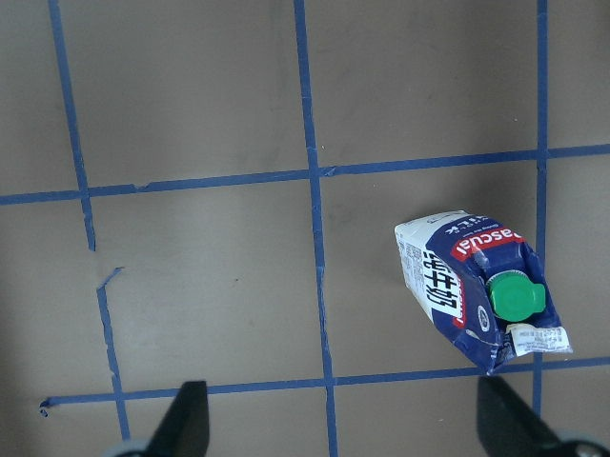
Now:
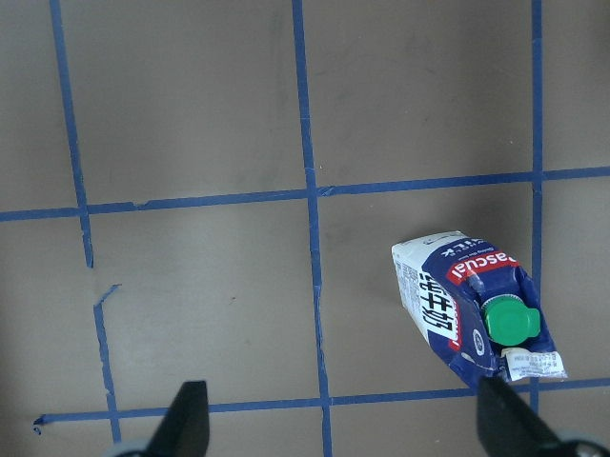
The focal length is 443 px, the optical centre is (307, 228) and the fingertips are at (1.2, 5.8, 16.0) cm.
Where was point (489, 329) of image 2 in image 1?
[494, 305]
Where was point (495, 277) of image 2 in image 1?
[500, 253]
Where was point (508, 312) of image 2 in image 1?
[513, 288]
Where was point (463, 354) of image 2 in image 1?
[468, 331]
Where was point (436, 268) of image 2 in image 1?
[440, 245]
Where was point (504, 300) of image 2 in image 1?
[509, 276]
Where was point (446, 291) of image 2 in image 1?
[450, 269]
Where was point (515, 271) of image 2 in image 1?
[520, 247]
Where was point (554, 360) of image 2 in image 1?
[559, 335]
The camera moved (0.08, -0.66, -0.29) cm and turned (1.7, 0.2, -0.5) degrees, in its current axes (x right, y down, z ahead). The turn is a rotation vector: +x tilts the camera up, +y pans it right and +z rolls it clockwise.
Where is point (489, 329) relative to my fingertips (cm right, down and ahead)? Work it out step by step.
In image 1: (494, 305)
Lens distortion: small
Corrected for the turn = (494, 305) rotated by (-1.7, -0.2, 0.5) degrees = (492, 320)
Disparity in y = 320 − 329 = -9 px, too small to triangulate
Estimated depth ≈ 29.3 cm
Right of the camera = (x − centre x) × depth / focal length = (489 − 307) × 29.3 / 443 = 12.0 cm
Down from the camera = (y − centre y) × depth / focal length = (329 − 228) × 29.3 / 443 = 6.7 cm
Offset = (right, down, depth) − fingertips = (12.0, 6.7, 29.3) − (1.2, 5.8, 16.0) = (10.8, 0.9, 13.3) cm
Between the fingers? no
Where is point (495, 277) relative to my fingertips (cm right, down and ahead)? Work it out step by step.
In image 1: (500, 253)
Lens distortion: small
Corrected for the turn = (500, 253) rotated by (-1.7, -0.2, 0.5) degrees = (498, 268)
Disparity in y = 268 − 277 = -9 px, too small to triangulate
Estimated depth ≈ 30.5 cm
Right of the camera = (x − centre x) × depth / focal length = (495 − 307) × 30.5 / 443 = 12.9 cm
Down from the camera = (y − centre y) × depth / focal length = (277 − 228) × 30.5 / 443 = 3.4 cm
Offset = (right, down, depth) − fingertips = (12.9, 3.4, 30.5) − (1.2, 5.8, 16.0) = (11.7, -2.4, 14.5) cm
Between the fingers? no
